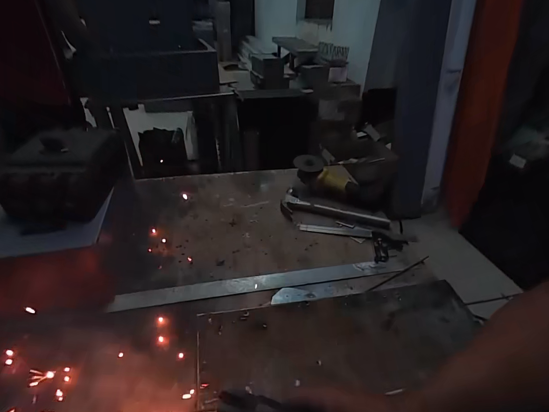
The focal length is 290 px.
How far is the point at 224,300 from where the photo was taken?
0.603 meters

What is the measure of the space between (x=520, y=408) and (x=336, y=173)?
2.421 feet

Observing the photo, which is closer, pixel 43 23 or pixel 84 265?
pixel 84 265

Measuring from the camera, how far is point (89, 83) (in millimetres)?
1405

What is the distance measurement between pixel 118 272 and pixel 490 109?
1.835m

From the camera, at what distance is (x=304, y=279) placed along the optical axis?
0.649m

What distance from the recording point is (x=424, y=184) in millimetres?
1878

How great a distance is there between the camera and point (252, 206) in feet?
2.857

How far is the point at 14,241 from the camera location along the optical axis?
0.548m

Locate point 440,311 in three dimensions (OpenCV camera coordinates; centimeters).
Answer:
(32.9, 20.9, 57.7)

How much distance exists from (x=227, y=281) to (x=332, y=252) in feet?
0.869

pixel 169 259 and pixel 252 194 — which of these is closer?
pixel 169 259

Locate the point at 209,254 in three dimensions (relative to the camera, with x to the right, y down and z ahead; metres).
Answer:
(-0.158, 0.119, 0.706)

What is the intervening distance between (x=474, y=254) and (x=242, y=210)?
5.706 ft

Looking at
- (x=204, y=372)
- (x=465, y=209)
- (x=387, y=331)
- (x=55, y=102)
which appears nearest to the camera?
(x=204, y=372)

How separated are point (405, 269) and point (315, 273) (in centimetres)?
21.3

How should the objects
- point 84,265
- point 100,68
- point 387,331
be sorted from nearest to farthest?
point 387,331
point 84,265
point 100,68

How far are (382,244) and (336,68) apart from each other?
1920mm

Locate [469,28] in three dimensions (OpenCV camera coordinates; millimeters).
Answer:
(1174, -1070, 1751)

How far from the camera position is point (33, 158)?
0.562 meters

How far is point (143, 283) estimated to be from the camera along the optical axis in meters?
0.649

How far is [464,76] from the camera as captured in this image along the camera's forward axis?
1662 millimetres

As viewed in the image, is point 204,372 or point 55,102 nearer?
point 204,372
